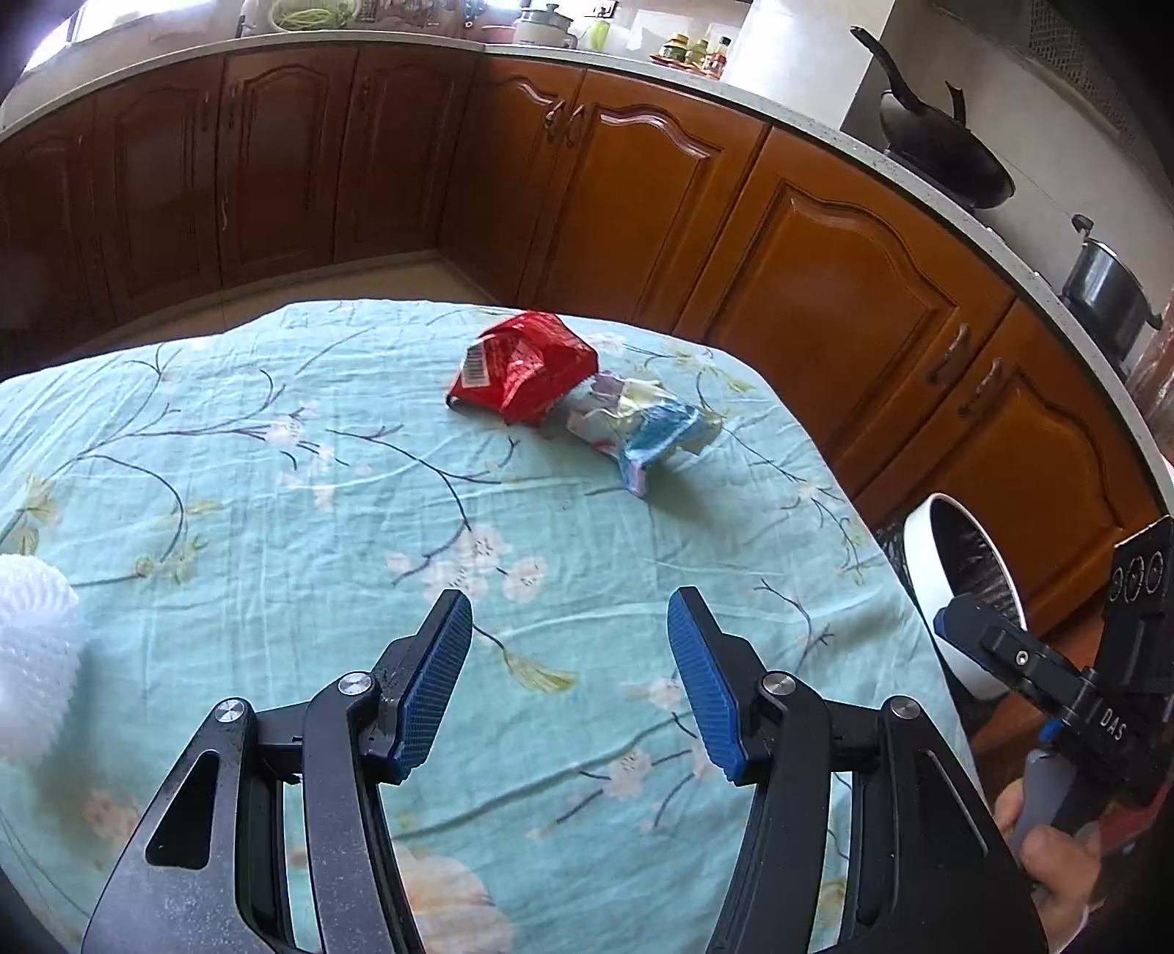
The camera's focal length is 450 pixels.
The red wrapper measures 66 mm across.
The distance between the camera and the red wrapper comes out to 237 mm.
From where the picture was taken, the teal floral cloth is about 172 mm away.
